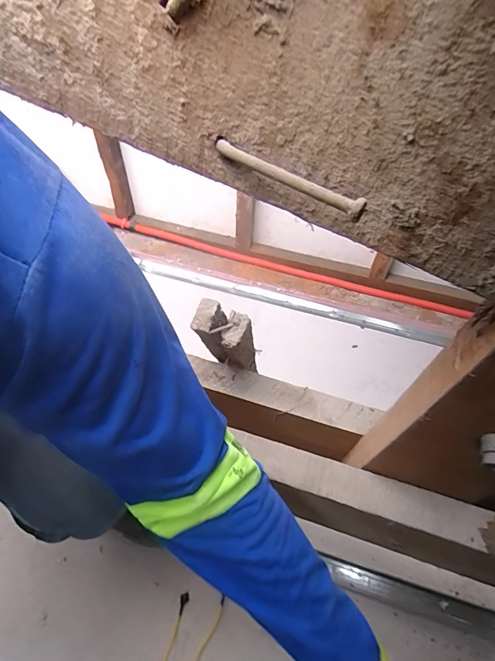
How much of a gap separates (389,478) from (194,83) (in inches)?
15.89

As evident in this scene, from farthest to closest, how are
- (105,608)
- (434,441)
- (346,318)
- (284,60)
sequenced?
(346,318), (105,608), (434,441), (284,60)

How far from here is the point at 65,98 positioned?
0.180m

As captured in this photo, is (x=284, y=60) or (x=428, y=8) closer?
(x=428, y=8)

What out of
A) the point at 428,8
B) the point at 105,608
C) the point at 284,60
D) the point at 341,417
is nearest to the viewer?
the point at 428,8

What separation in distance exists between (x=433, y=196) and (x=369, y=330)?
1.027m

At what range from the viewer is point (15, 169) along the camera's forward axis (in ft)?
0.483

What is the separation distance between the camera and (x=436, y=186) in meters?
0.159

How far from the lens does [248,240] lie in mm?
1201

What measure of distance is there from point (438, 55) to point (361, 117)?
30mm

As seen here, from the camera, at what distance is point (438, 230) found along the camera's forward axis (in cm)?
17.4

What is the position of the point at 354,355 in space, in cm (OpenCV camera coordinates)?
(32.0, 7.4, 112.4)

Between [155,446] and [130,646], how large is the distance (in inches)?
27.15

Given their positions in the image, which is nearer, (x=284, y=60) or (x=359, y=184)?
(x=284, y=60)

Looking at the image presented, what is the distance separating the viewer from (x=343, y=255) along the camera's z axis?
114.9cm

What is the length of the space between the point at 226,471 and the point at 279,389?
205mm

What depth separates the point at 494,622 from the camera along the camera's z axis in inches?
28.41

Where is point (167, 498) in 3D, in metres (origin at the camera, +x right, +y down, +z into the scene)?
(-0.058, 0.122, 0.273)

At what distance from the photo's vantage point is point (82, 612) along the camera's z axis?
0.715 meters

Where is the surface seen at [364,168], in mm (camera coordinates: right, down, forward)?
(50, -69, 161)

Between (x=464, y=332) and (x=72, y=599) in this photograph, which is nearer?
(x=464, y=332)

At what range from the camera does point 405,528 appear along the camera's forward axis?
0.385 m

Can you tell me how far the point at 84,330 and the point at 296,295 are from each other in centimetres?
104.5
